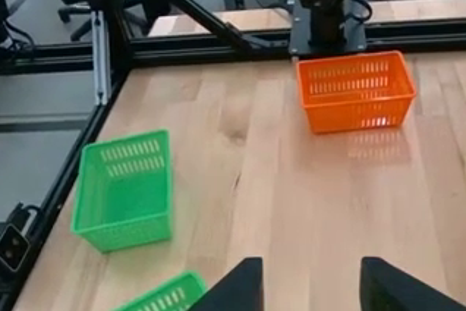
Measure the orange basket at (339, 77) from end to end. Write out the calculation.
Real size ≈ 16.6 cm
Edge pixels: (300, 98), (414, 86)
Size in the image = √((414 - 300)² + (98 - 86)²) = 115 px
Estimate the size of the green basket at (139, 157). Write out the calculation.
Real size ≈ 11.7 cm
Edge pixels: (77, 194), (171, 189)
Size in the image = √((171 - 77)² + (194 - 189)²) = 94 px
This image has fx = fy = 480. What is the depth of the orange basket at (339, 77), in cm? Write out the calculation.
Distance = focal length × real size / size in the image = 480 × 16.6 / 115 = 69.3 cm
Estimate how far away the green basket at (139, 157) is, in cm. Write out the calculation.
Distance = focal length × real size / size in the image = 480 × 11.7 / 94 = 59.7 cm
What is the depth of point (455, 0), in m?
0.92
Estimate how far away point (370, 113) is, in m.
0.65
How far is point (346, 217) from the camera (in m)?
0.57
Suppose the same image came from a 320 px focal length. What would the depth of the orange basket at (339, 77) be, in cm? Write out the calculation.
Distance = focal length × real size / size in the image = 320 × 16.6 / 115 = 46.2 cm
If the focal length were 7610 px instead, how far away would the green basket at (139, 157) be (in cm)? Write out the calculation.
Distance = focal length × real size / size in the image = 7610 × 11.7 / 94 = 947.2 cm
